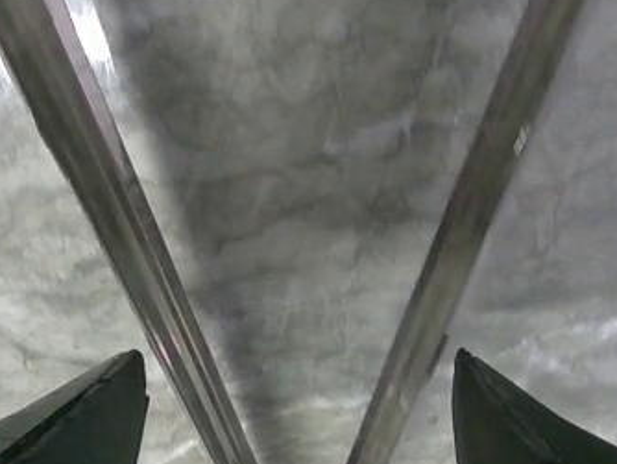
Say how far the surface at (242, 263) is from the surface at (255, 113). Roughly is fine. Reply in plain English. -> The surface at (242, 263) and the surface at (255, 113) are 3 cm apart.
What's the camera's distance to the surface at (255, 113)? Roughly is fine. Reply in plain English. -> The camera's distance to the surface at (255, 113) comes out to 13 cm.
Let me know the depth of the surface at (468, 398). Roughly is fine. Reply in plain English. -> From the lens, the surface at (468, 398) is about 13 cm away.
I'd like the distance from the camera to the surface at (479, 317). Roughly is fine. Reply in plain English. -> The surface at (479, 317) is at a depth of 16 cm.
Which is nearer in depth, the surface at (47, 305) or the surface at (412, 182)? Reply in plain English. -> From the camera's viewpoint, the closer of the surface at (47, 305) and the surface at (412, 182) is the surface at (412, 182).
